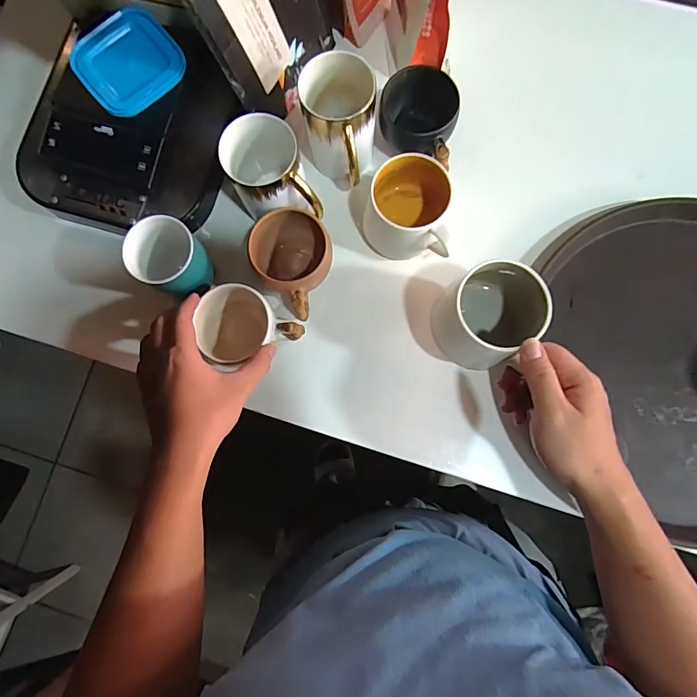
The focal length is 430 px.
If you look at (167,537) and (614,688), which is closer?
(614,688)

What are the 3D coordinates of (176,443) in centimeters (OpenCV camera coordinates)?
(-13.4, 7.4, 33.3)

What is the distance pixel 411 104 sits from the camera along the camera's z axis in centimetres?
46.9

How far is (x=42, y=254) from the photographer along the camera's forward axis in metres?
0.497

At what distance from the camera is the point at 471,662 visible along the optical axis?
0.762ft

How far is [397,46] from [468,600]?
0.566 m

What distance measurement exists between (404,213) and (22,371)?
1.541 meters

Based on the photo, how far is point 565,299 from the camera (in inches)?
17.96

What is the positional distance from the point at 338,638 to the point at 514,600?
131 millimetres

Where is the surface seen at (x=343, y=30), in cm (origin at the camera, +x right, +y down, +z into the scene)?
(-0.6, -36.7, 49.4)

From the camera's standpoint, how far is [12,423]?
143.2cm

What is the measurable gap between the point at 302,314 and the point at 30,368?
145.8 cm

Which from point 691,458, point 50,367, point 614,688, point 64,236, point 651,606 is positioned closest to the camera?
point 614,688

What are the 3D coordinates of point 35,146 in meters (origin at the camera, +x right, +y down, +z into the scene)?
(-0.335, -0.216, 0.459)

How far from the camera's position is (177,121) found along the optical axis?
0.450m

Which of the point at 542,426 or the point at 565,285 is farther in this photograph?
the point at 565,285

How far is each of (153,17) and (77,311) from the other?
0.321m

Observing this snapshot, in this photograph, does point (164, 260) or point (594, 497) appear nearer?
point (594, 497)

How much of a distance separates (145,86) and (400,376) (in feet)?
1.320

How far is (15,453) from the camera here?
4.674ft

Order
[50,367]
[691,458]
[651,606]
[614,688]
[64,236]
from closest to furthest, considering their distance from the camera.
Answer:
[614,688] → [651,606] → [691,458] → [64,236] → [50,367]

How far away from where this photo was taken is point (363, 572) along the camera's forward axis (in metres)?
0.316

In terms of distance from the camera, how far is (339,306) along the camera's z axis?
464 mm
